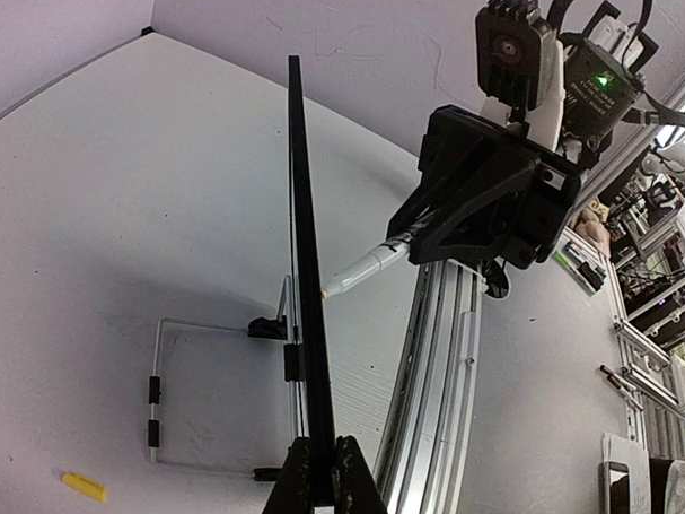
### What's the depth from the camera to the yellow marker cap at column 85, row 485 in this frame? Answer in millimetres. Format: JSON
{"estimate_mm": 248}

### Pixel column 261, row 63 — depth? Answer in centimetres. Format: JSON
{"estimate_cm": 73.6}

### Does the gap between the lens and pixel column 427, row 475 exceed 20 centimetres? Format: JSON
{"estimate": true}

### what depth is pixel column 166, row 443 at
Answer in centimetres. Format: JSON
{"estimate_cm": 30.6}

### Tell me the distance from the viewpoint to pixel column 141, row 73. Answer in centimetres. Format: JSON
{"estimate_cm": 59.3}

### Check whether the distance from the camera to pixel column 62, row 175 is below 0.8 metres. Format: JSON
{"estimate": true}

